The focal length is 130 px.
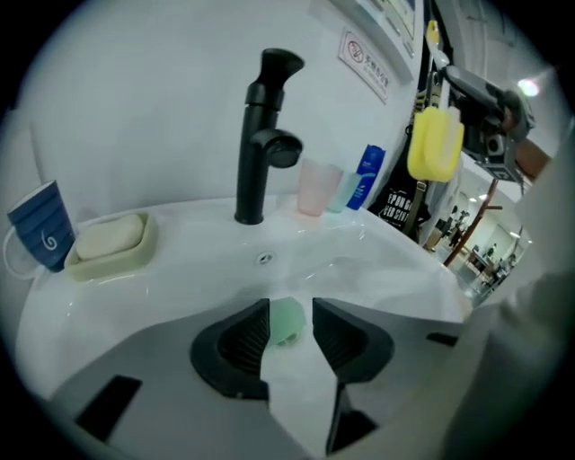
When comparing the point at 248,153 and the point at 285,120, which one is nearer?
the point at 248,153

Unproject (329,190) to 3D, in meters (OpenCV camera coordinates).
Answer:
(0.075, -0.071, 0.237)

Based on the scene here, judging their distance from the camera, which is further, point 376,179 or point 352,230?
point 376,179

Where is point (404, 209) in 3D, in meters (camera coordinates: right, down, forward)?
(0.441, -0.075, 0.417)

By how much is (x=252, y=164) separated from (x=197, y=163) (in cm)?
12.3

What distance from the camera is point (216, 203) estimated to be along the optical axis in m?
0.224

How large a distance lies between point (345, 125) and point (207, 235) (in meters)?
0.407

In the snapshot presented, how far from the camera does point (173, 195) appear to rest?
19.5 cm

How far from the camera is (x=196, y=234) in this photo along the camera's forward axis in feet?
0.525

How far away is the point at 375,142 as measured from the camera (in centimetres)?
37.5

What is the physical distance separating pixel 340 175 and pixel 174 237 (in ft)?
0.922

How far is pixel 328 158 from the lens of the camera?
326 mm

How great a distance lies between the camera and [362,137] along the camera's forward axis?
340 mm

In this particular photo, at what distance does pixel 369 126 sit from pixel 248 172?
17.03 inches

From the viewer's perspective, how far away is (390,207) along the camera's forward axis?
0.443 m

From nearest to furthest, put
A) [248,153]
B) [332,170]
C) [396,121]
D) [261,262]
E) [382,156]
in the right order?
[248,153] → [261,262] → [332,170] → [382,156] → [396,121]

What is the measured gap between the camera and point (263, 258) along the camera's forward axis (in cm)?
18.7
